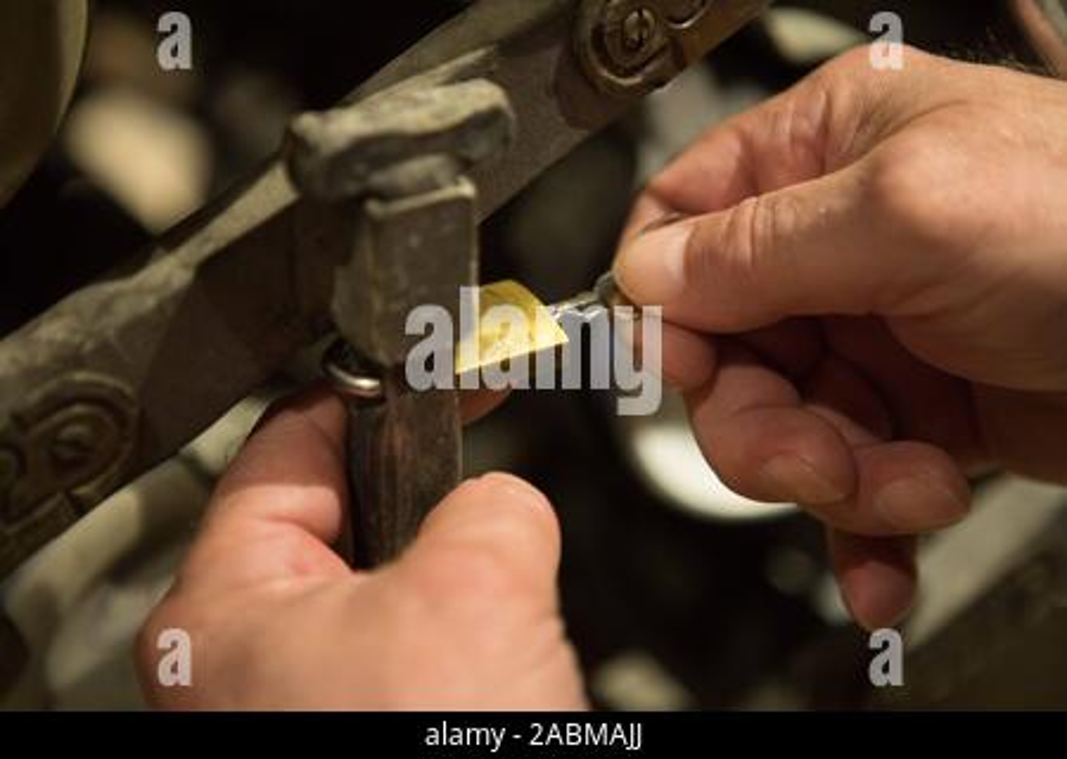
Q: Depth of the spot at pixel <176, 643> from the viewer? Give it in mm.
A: I'd estimate 447 millimetres.
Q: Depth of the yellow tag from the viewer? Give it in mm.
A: I'd estimate 472 millimetres.
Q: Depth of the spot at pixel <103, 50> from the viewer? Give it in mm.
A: I'd estimate 634 millimetres.
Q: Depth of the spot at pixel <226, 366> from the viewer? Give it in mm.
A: I'd estimate 453 millimetres.
